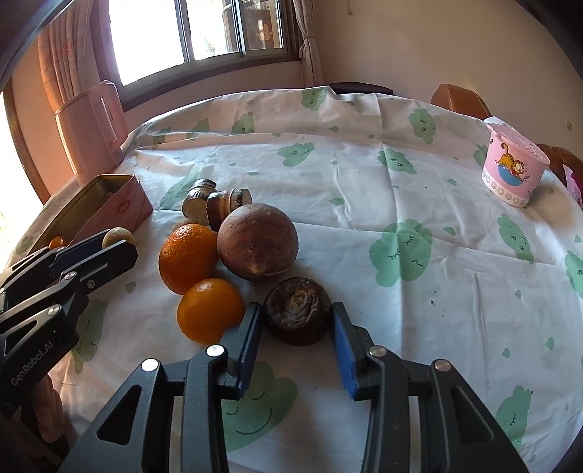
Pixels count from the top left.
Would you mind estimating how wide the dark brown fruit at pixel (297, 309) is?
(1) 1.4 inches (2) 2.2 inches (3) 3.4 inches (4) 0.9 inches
1
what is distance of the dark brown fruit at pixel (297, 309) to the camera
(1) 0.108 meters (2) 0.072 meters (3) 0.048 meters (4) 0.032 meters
1
